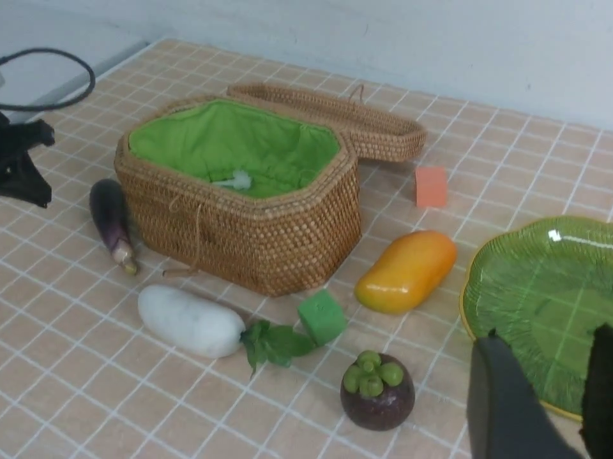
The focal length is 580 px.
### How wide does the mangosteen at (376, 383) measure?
The mangosteen at (376, 383) is approximately 6.3 centimeters in width.

